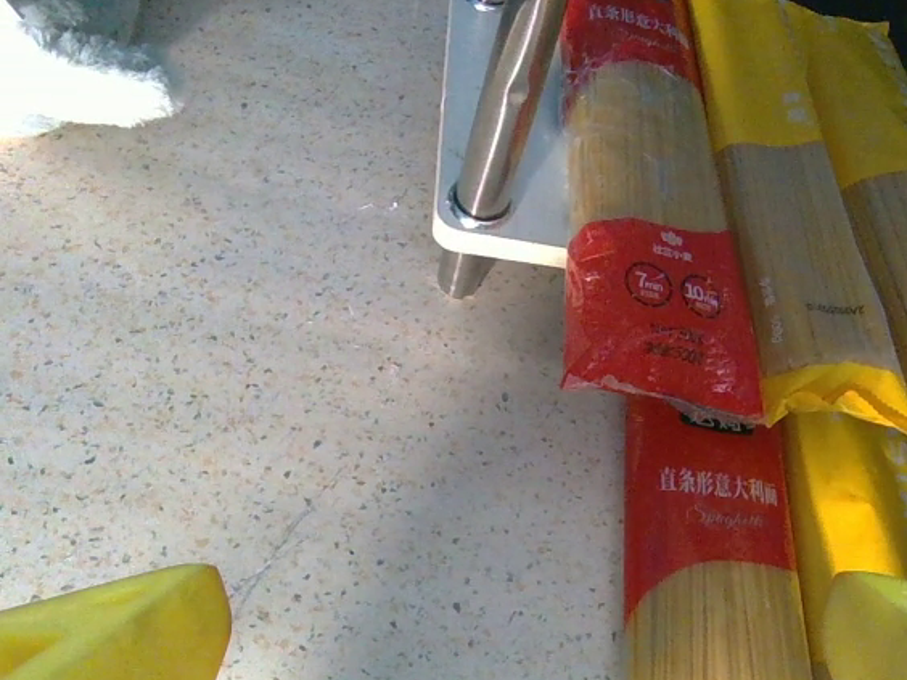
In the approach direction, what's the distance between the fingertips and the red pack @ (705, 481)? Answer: 17.6 centimeters more.
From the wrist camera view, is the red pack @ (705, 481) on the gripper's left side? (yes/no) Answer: No
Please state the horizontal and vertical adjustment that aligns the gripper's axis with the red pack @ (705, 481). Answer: Go 8.6 centimeters to the right and 10.7 centimeters down.
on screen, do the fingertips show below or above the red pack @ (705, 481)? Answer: The fingertips appear below the red pack @ (705, 481) in the image.
